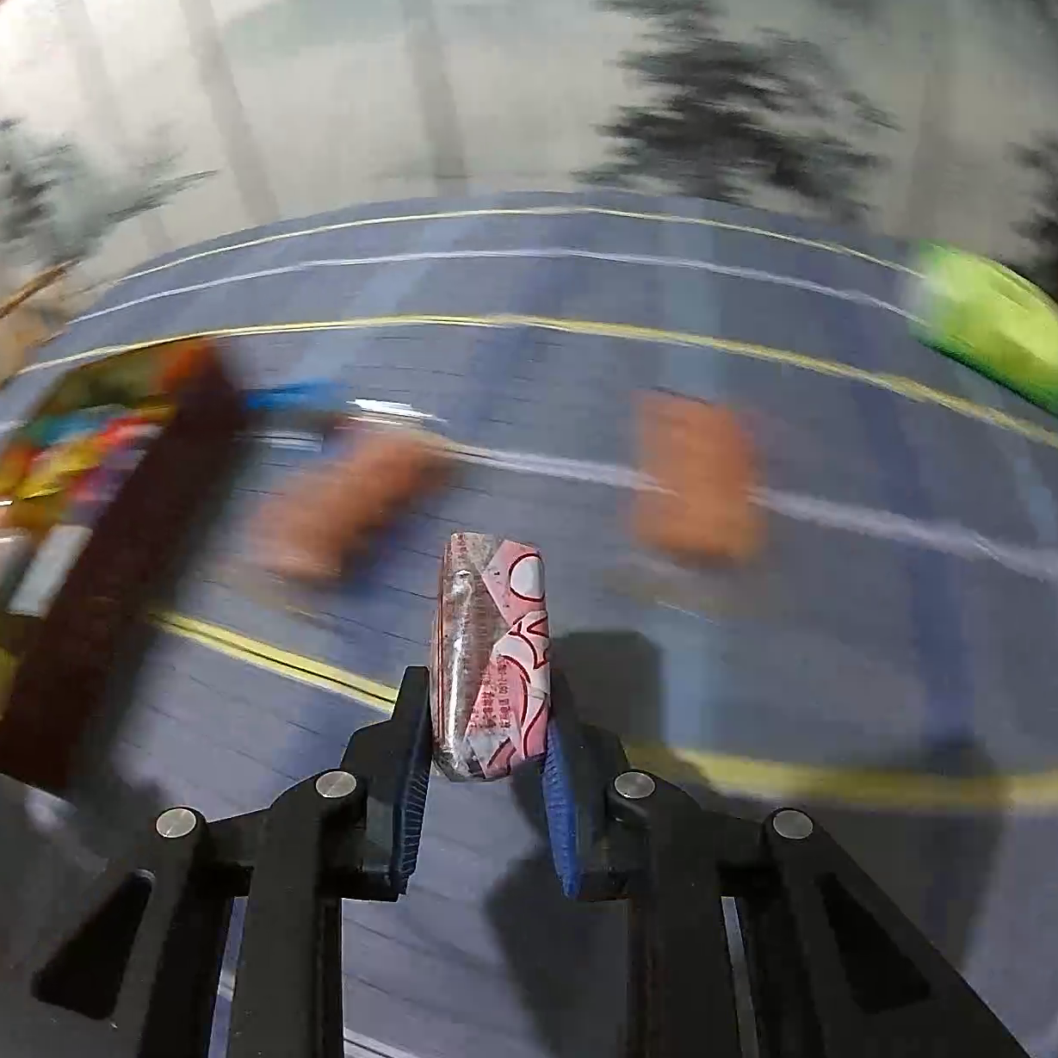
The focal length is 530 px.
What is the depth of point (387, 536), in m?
0.204
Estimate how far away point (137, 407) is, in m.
0.295
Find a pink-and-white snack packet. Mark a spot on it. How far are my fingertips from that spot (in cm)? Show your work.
Where the fingertips would meet: pixel (486, 692), depth ~ 12.9 cm
Pink-and-white snack packet: pixel (490, 645), depth ~ 10.3 cm
Ahead = object depth - fingertip depth = 10.3 - 12.9 = -2.6 cm
Right of the fingertips ~ 0.1 cm
Down from the fingertips ~ -1.7 cm
Distance = sqrt(ahead**2 + right**2 + down**2) = sqrt((-2.6)**2 + 0.1**2 + (-1.7)**2) = 3.1 cm
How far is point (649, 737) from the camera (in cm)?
14.4
